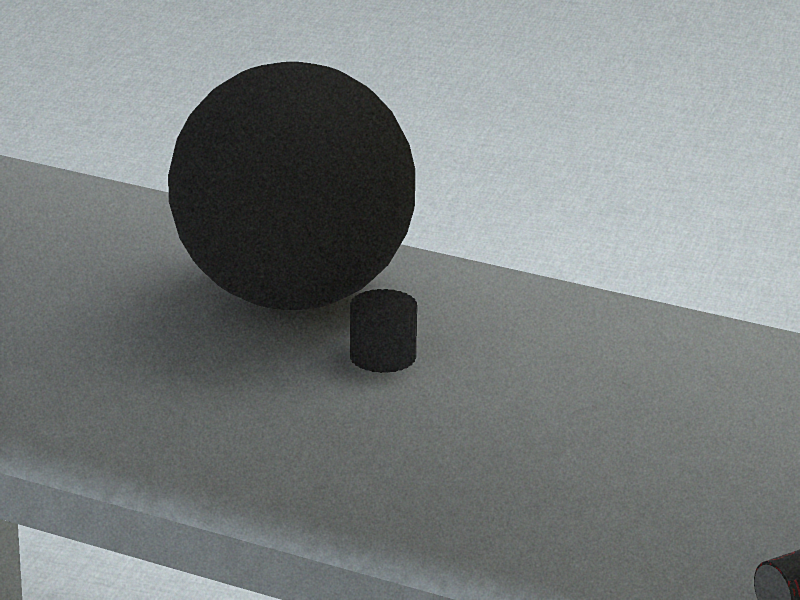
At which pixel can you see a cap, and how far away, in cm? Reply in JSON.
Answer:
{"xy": [383, 330], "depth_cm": 66.1}

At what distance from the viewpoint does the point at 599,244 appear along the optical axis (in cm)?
127.9

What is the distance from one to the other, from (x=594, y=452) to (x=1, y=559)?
0.282m

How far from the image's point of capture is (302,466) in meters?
0.623

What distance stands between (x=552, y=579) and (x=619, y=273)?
67.8 centimetres

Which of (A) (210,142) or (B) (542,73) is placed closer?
(A) (210,142)

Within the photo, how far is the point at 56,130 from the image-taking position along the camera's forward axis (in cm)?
139.5

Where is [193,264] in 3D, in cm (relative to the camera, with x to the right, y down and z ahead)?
(-5.8, -1.0, 72.1)

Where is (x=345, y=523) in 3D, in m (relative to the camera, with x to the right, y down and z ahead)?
(-0.013, 0.052, 0.600)

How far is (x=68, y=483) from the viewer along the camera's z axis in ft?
2.015

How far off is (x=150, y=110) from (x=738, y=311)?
380mm

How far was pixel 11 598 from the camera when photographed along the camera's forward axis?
0.855 m

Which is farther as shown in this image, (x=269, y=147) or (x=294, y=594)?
(x=269, y=147)

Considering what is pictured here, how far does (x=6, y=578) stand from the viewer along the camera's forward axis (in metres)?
0.849

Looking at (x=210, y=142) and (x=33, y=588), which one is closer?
(x=210, y=142)

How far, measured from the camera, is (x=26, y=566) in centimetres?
100.9

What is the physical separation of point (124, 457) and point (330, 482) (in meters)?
0.052

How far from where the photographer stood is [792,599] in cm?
55.8
